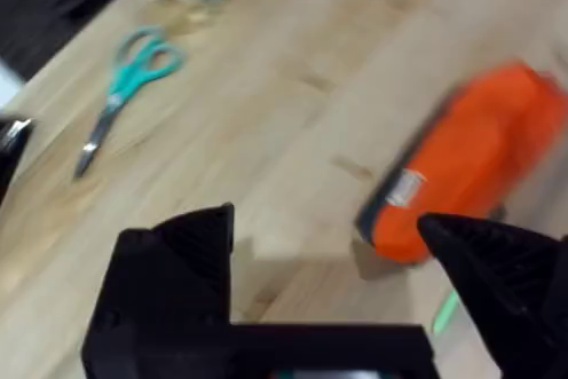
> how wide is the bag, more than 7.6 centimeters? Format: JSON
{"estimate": true}
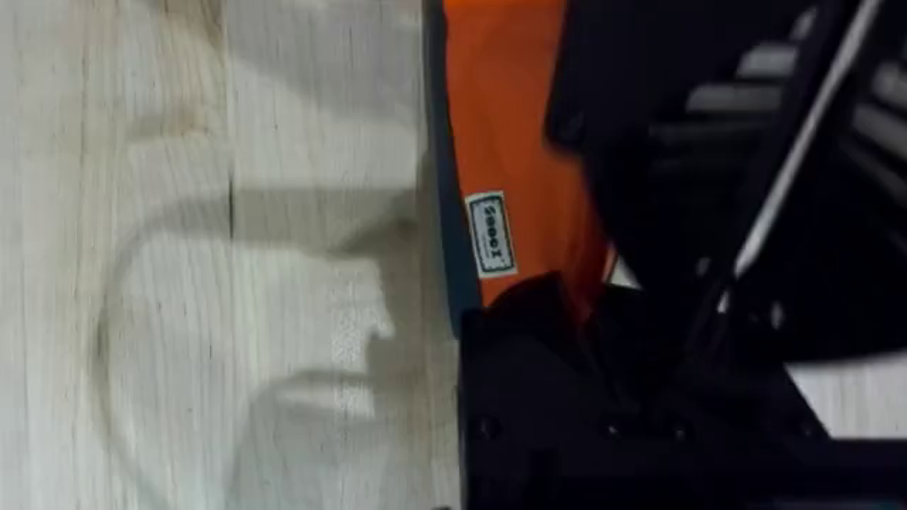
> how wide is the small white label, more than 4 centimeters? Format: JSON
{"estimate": false}
